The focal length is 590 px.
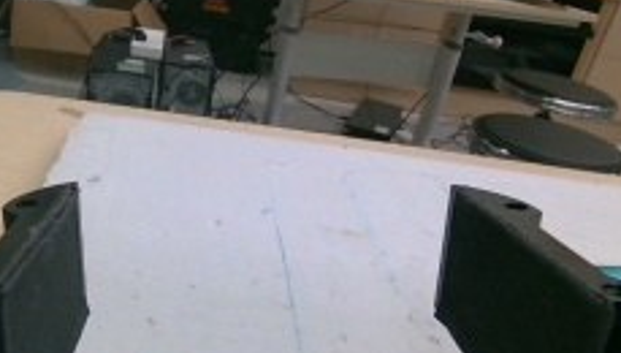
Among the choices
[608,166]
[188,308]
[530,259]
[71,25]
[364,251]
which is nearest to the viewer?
[530,259]

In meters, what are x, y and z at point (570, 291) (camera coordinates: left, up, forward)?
(-0.032, -0.015, 0.080)

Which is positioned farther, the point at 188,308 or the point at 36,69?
the point at 36,69

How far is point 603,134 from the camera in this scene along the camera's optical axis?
3.073 m

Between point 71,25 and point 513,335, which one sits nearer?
point 513,335

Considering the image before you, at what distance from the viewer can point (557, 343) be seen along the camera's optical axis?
82 mm

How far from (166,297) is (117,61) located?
1.375 m

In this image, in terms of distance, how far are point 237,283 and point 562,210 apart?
262 mm

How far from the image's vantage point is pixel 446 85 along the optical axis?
7.066 ft

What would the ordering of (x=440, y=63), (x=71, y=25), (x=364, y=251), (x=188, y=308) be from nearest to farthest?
(x=188, y=308), (x=364, y=251), (x=440, y=63), (x=71, y=25)

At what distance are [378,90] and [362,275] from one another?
257.9 cm

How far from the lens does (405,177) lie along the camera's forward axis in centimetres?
42.6

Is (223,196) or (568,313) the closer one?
(568,313)

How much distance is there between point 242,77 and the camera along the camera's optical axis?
281.1 centimetres

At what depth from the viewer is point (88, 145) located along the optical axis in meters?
0.372

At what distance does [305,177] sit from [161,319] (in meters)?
0.174

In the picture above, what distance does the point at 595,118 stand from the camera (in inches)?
68.76

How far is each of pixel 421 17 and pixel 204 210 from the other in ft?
8.052

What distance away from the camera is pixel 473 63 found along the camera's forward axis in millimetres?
2864

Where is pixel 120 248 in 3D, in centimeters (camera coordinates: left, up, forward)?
(9.3, -3.5, 27.6)

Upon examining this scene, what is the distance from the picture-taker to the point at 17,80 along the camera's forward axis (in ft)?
7.300

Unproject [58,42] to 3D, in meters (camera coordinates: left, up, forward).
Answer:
(1.044, 0.561, 2.323)

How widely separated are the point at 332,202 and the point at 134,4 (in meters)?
2.472
